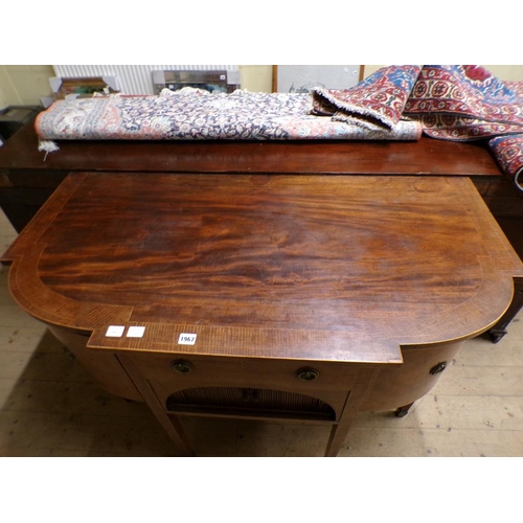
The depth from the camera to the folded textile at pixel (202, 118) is 157 cm.
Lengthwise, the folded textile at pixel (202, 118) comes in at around 137 cm.
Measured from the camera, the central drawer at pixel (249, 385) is 109 cm away.
